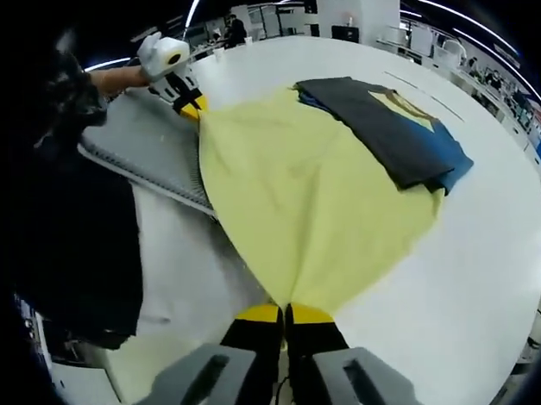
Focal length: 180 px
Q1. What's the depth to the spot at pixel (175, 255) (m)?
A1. approx. 0.163 m

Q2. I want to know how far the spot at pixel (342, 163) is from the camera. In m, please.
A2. approx. 0.183 m

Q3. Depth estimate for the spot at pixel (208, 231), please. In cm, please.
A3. approx. 19.7 cm

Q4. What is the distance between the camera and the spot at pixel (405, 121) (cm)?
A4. approx. 21.9 cm

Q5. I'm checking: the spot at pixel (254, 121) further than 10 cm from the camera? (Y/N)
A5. Y

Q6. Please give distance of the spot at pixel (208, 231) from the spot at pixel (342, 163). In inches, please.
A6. approx. 6.5 in

